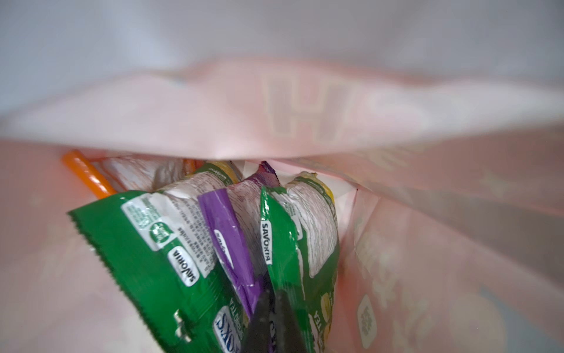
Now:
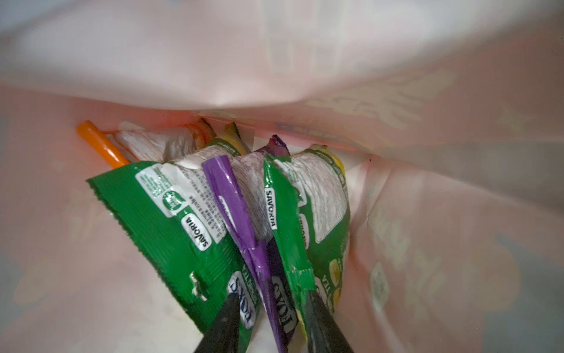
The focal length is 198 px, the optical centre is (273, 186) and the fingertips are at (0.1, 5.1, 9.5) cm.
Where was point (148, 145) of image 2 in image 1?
[137, 173]
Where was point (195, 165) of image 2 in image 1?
[186, 194]
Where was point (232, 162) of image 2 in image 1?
[227, 194]
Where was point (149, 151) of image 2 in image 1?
[138, 179]
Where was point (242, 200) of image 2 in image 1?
[242, 235]
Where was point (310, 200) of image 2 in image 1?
[306, 234]
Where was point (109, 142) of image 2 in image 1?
[95, 171]
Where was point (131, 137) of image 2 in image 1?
[119, 164]
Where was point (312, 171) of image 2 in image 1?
[307, 203]
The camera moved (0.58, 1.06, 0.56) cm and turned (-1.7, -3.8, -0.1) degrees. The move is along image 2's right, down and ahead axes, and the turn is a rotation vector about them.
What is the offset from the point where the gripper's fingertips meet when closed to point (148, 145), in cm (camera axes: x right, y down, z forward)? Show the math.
In image 1: (137, 173)
Lens distortion: small, but non-square pixels can throw off triangulation
Depth by eye ≈ 13.8 cm
Right of the camera ≈ -8.7 cm
Down from the camera ≈ -2.7 cm
Offset = (right, down, depth) - fingertips = (-8.7, -2.7, 13.8) - (0.1, 5.1, 9.5) = (-8.8, -7.8, 4.3) cm
Would closing now pinch that exact spot? no
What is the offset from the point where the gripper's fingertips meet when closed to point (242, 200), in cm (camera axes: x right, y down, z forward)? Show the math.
In image 1: (242, 235)
Lens distortion: small, but non-square pixels can throw off triangulation
Depth by eye ≈ 8.9 cm
Right of the camera = (x - centre x) · depth / focal length = (242 - 273) · 8.9 / 198 = -1.4 cm
Down from the camera = (y - centre y) · depth / focal length = (200 - 186) · 8.9 / 198 = 0.6 cm
Offset = (right, down, depth) - fingertips = (-1.4, 0.6, 8.9) - (0.1, 5.1, 9.5) = (-1.5, -4.5, -0.6) cm
Would closing now pinch that exact spot? no
